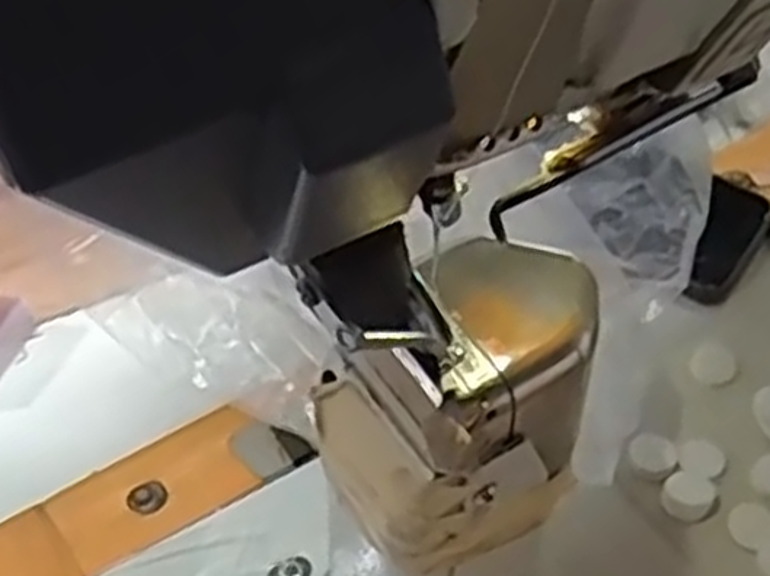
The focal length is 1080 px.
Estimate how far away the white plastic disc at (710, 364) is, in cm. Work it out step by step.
Opposite edges: (688, 364), (737, 364)
True span ~ 2.3 cm
Span in pixels = 737 - 688 = 49 px
Distance = focal length * true span / span in pixels = 1080 * 2.3 / 49 = 50.7 cm
